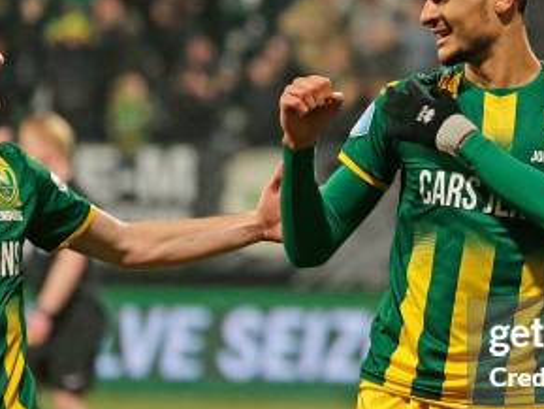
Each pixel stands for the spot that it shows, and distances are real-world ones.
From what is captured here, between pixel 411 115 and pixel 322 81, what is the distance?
1.37 feet

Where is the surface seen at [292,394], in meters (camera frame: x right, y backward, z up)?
(0.18, -32.72, -1.62)

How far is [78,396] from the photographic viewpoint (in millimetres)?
20760

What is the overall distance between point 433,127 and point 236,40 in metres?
27.6

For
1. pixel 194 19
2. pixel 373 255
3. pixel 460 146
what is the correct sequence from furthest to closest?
pixel 194 19
pixel 373 255
pixel 460 146

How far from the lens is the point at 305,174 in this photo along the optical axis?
33.9ft

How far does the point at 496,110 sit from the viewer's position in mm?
10810

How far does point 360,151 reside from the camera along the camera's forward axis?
11.0 m

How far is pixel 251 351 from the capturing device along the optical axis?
109 ft

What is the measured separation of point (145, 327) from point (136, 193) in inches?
52.0

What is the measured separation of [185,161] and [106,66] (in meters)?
3.74

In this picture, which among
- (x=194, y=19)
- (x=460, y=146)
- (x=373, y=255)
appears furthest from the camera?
(x=194, y=19)

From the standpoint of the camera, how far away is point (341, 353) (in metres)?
32.6

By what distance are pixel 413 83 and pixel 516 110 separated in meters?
0.40

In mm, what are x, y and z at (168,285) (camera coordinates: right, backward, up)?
(-896, -33309, -700)

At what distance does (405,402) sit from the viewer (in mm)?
10741

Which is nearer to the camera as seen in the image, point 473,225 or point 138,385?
point 473,225

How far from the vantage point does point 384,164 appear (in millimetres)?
10973

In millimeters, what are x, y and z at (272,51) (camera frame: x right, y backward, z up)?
(0, -35768, 1417)

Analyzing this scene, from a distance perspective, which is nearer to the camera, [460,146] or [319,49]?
[460,146]

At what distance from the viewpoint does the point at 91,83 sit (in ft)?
117

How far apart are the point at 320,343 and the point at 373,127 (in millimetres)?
21799

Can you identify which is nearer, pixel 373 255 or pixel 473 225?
pixel 473 225
